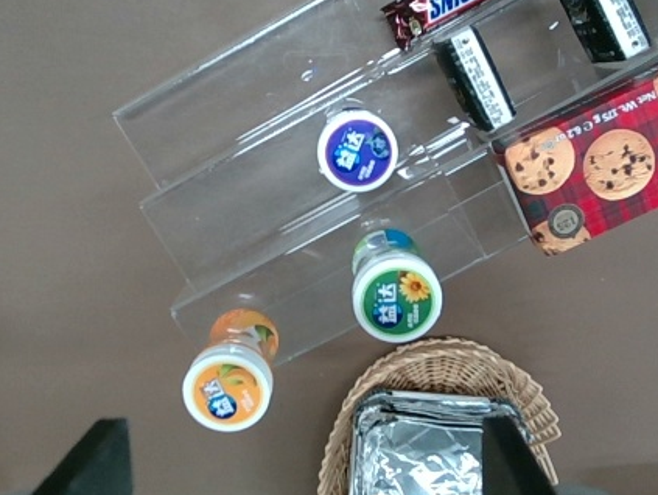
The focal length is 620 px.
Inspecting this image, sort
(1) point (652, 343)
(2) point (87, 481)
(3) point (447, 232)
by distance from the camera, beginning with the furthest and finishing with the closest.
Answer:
(1) point (652, 343) > (3) point (447, 232) > (2) point (87, 481)

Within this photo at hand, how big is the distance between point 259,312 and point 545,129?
9.99 inches

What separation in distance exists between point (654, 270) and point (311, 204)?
13.46 inches

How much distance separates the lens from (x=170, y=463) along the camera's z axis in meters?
0.67

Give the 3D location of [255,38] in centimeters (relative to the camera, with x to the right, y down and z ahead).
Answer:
(-6.5, -18.8, 54.6)

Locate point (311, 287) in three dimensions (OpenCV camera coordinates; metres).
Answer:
(-0.014, 0.032, 0.515)

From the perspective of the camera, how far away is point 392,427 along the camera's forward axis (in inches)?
23.30

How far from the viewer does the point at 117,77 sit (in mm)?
561

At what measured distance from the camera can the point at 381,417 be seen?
0.58 metres

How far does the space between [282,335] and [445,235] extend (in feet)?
0.52

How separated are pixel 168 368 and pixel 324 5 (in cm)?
38.7

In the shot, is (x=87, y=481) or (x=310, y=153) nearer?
(x=87, y=481)

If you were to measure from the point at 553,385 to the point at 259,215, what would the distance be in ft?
1.14

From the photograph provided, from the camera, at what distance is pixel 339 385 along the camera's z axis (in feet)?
2.10

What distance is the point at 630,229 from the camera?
0.59m

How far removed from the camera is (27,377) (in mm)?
652

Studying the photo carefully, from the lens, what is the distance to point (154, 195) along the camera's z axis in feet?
1.91

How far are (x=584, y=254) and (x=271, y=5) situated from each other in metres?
0.38

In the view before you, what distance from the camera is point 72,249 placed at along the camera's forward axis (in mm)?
610

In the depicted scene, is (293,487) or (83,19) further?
(293,487)

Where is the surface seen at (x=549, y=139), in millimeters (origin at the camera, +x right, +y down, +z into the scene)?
(136, -67, 373)

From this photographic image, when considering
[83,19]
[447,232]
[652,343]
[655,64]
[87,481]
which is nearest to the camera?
[87,481]

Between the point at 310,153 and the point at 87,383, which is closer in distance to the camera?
the point at 310,153
